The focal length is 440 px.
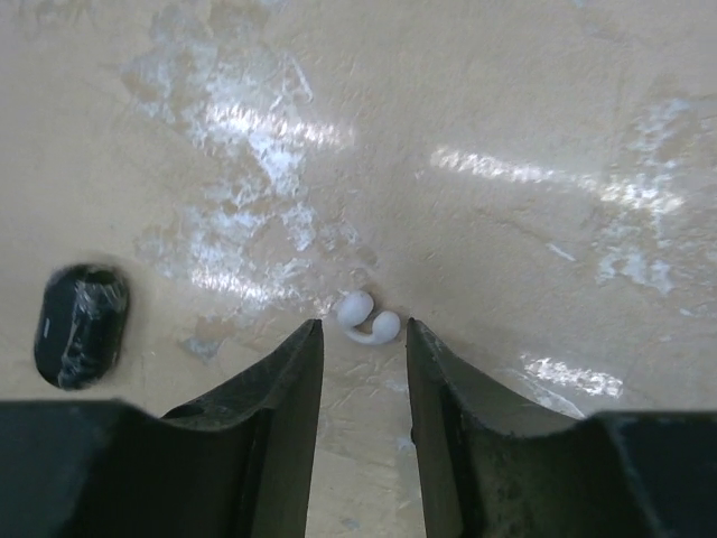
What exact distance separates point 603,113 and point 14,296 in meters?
0.310

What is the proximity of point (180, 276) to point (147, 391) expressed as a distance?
0.223 ft

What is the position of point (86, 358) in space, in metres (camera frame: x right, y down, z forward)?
(-0.137, 0.040, 0.213)

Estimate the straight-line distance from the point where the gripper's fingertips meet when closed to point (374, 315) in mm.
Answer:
53

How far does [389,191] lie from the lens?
19.3cm

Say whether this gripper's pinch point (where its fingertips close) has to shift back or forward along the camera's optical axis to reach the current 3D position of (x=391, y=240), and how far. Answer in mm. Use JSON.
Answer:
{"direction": "forward", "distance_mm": 47}

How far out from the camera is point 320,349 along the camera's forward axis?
0.465 ft

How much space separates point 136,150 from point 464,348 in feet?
0.605

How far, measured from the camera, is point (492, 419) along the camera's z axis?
2.62 inches

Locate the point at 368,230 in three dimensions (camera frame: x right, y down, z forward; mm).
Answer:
(0, -20, 198)

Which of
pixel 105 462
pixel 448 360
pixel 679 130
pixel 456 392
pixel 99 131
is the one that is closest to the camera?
pixel 105 462

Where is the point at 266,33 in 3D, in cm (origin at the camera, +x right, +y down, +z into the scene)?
(-4.5, -10.8, 19.5)

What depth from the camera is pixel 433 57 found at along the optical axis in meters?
0.182

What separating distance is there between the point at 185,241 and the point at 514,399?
0.185 metres

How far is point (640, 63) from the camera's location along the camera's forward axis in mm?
166

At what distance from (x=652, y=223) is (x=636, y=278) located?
0.074ft

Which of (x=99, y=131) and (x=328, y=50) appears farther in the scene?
(x=99, y=131)

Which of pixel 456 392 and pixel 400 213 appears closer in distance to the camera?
pixel 456 392

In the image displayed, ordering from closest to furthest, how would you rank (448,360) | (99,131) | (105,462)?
(105,462), (448,360), (99,131)

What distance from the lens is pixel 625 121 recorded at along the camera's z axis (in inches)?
6.71

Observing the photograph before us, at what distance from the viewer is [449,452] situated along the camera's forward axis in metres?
0.071

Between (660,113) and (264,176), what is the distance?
16.5 cm

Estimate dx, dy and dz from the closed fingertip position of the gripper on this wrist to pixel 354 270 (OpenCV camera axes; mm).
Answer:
(-4, -20, 52)

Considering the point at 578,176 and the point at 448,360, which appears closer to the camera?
the point at 448,360

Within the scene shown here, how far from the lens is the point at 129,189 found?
0.220m

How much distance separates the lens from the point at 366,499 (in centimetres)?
21.6

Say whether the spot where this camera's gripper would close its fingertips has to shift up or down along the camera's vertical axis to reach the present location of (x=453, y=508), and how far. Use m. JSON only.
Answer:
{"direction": "down", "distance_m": 0.019}
